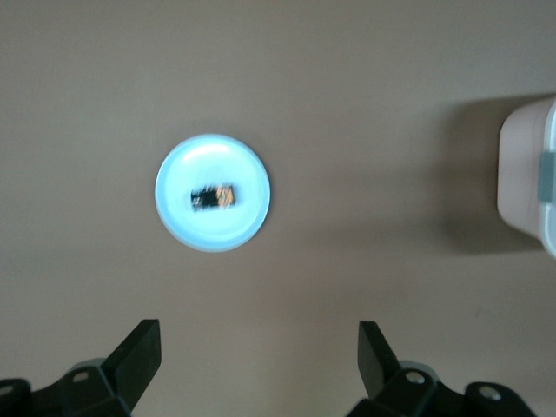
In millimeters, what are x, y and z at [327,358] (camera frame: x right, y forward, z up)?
(85, 615, -268)

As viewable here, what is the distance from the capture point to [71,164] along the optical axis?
1.809 feet

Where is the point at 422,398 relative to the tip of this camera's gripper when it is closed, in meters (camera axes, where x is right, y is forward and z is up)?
(0.050, -0.070, 0.010)

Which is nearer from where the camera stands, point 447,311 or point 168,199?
point 168,199

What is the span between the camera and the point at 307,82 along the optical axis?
0.524 m

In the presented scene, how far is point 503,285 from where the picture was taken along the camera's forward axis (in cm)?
58.5

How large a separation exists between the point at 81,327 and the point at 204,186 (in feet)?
1.159

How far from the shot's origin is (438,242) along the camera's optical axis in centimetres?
57.1

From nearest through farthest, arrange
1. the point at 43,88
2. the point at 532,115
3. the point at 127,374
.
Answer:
the point at 127,374
the point at 532,115
the point at 43,88

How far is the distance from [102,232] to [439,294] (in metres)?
0.595

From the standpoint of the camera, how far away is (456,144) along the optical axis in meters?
0.540

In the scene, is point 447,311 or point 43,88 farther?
point 447,311

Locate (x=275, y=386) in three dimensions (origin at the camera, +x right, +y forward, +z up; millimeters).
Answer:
(-9, 627, -326)

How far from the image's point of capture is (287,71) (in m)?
0.521

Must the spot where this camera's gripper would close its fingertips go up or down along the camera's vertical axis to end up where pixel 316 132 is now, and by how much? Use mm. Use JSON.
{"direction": "up", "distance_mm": 190}

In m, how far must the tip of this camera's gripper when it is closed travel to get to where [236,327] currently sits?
0.469

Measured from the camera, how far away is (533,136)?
1.431ft

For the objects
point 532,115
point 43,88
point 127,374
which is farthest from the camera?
point 43,88

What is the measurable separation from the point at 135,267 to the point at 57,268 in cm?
13.8

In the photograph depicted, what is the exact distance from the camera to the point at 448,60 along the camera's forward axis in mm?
515

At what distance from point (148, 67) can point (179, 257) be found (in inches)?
12.26

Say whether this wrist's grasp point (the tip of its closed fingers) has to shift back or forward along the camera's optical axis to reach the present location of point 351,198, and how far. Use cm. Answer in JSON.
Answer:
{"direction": "forward", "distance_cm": 39.4}

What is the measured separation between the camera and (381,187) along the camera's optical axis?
554 millimetres

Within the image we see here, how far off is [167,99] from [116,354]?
487 mm

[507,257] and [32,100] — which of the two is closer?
[32,100]

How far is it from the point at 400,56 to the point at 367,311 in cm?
42.4

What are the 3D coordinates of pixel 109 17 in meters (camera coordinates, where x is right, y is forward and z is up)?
(-0.262, 0.508, 0.296)
